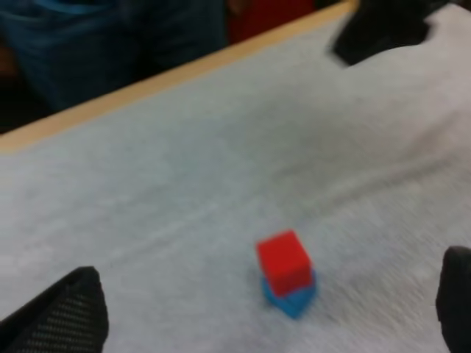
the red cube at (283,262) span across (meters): 0.04
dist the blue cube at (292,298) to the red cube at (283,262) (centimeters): 4
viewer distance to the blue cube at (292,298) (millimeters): 403
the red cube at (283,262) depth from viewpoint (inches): 15
